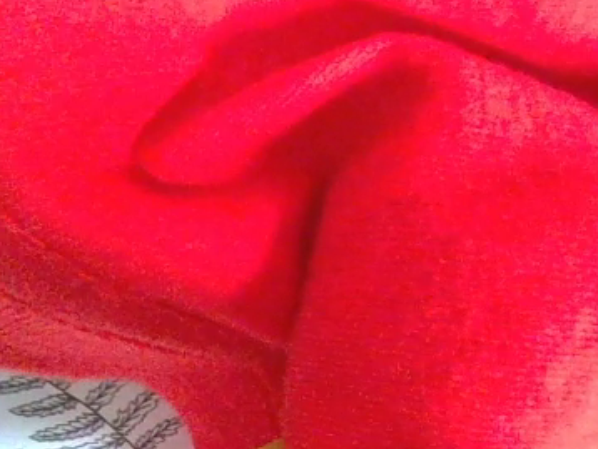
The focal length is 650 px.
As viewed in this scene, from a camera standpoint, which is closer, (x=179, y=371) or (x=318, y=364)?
(x=318, y=364)

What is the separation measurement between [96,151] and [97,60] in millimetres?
11

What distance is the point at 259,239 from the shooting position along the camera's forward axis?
87 mm

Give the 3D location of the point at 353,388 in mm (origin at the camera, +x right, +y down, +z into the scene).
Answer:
(6, 18, 70)

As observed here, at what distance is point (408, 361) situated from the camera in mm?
68

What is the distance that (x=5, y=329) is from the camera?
0.298 ft

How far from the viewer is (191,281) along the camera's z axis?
0.277 ft

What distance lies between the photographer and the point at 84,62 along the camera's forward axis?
0.079 meters

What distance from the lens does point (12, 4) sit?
2.98 inches

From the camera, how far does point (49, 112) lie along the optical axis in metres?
0.079

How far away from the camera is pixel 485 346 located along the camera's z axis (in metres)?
0.066

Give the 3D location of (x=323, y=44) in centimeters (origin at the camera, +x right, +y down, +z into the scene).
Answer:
(0.3, -2.4, 8.6)

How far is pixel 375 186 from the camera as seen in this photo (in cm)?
8.1

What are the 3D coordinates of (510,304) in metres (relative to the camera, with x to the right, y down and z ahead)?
(0.022, 0.008, 0.067)

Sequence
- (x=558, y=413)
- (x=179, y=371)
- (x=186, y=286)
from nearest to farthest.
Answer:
(x=558, y=413) < (x=186, y=286) < (x=179, y=371)

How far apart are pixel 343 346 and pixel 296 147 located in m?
0.028

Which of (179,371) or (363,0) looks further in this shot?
(179,371)

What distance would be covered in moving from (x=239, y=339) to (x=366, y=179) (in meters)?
0.031

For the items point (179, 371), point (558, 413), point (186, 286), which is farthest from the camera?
point (179, 371)

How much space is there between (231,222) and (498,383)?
4.0 centimetres

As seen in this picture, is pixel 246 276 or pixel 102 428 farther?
pixel 102 428

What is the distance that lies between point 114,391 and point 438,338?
7.3cm

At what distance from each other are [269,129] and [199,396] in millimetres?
52
